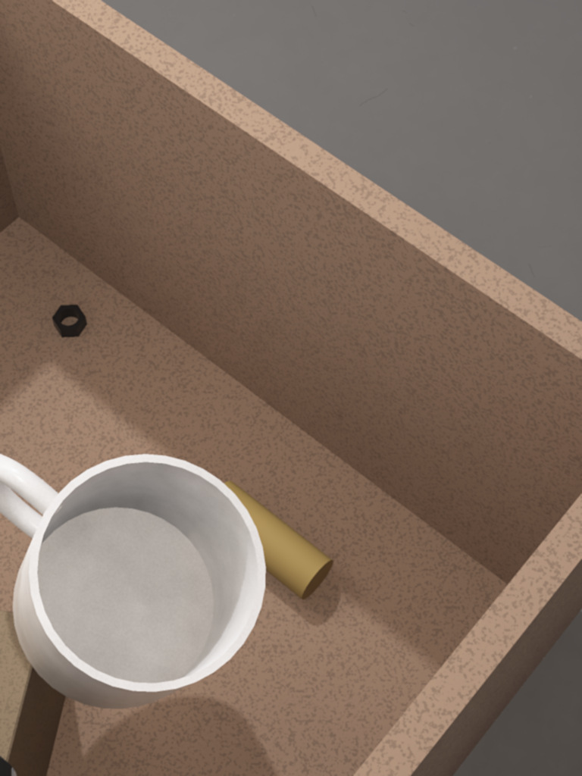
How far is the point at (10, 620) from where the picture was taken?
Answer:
58.2 centimetres
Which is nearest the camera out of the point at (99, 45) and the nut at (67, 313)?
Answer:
the point at (99, 45)
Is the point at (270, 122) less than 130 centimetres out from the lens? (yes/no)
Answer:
yes
